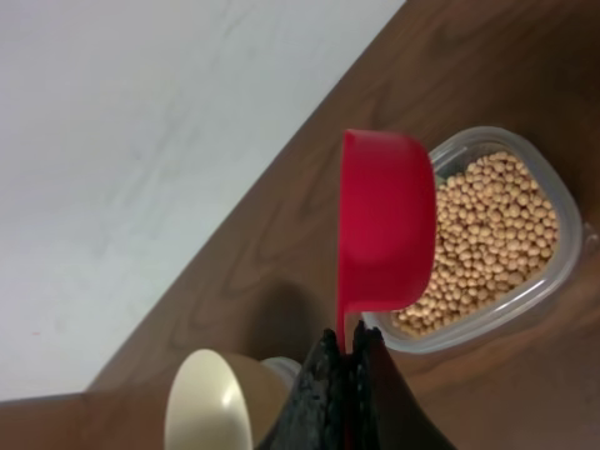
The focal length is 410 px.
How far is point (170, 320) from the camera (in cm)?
71.2
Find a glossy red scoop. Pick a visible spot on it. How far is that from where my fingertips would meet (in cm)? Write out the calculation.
Where the fingertips would meet: at (335, 371), depth ≈ 9.5 cm
Glossy red scoop: at (385, 248), depth ≈ 9.1 cm
Ahead = object depth - fingertip depth = 9.1 - 9.5 = -0.4 cm
Right of the fingertips ≈ 1.1 cm
Down from the fingertips ≈ -2.9 cm
Straight-line distance = √(ahead² + right² + down²) = √((-0.4)² + 1.1² + (-2.9)²) = 3.1 cm
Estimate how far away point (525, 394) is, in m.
0.281
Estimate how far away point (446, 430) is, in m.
0.318
